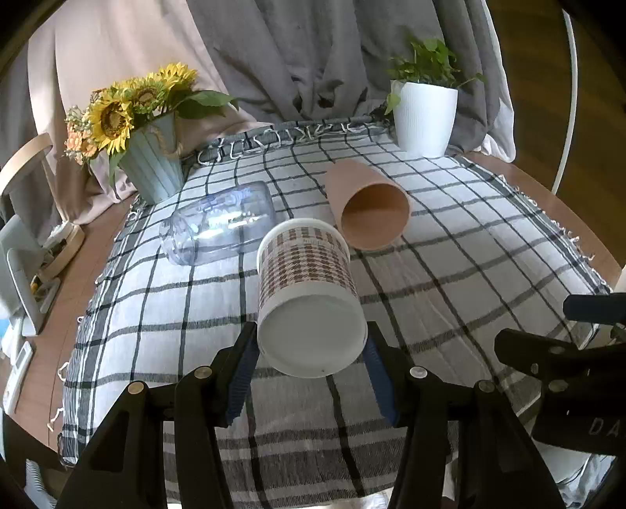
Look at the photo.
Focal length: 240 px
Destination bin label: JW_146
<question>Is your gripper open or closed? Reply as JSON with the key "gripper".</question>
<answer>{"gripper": "open"}</answer>
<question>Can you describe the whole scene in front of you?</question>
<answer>I see a table covered with a fringed checked cloth, with a patterned white cup, a peach cup and a clear plastic container on it. Behind them are a pot of sunflowers and a green plant in a white pot, in front of grey and pale pink curtains.</answer>
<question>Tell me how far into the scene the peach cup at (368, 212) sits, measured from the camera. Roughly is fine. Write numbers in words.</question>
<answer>Ten inches</answer>
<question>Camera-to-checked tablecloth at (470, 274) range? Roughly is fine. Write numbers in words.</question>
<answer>Eight inches</answer>
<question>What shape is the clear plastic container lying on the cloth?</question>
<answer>Roughly cylindrical</answer>
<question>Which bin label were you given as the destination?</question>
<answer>The destination bin label is JW_146.</answer>
